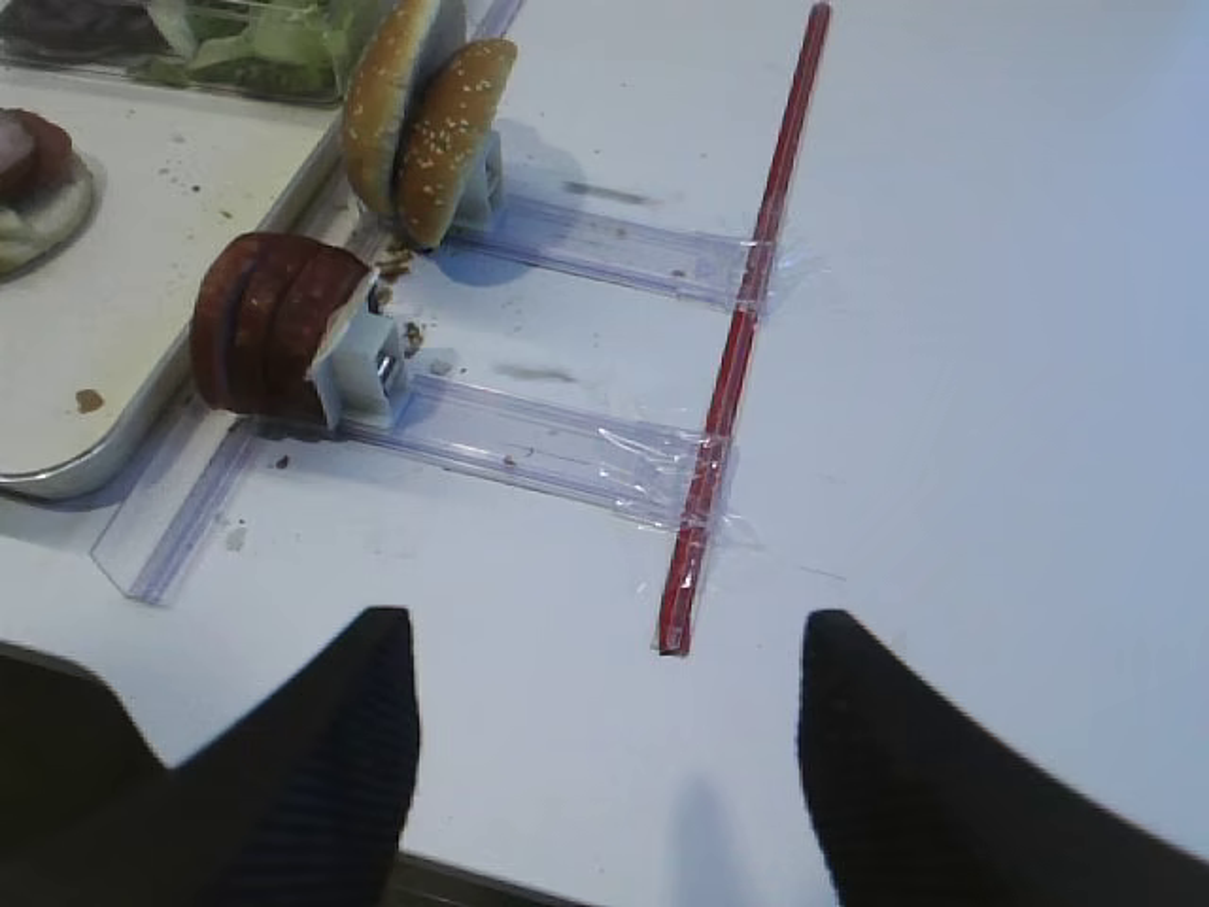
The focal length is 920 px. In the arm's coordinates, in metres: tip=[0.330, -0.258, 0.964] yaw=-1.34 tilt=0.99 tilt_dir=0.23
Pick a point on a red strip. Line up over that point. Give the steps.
Red strip: pixel (682, 584)
Going straight down, the gripper lands at: (596, 894)
Offset right in the image ≈ 0.028 m
Offset up in the image ≈ 0.094 m
Image right, in the arm's axes = (cos(yaw), sin(yaw)) = (cos(-1.34), sin(-1.34)) = (0.229, -0.973)
Image up, in the arm's axes = (-sin(yaw), cos(yaw)) = (0.973, 0.229)
Move = offset right × image right + offset up × image up = 0.028 × (0.229, -0.973) + 0.094 × (0.973, 0.229) = (0.098, -0.006) m
Goal = tip + move = (0.330, -0.258) + (0.098, -0.006) = (0.428, -0.264) m
Distance to move = √(0.098² + (-0.006)²) = 0.098 m
Already lined up (within 0.02 m)? 0.098 ≥ 0.02, so no
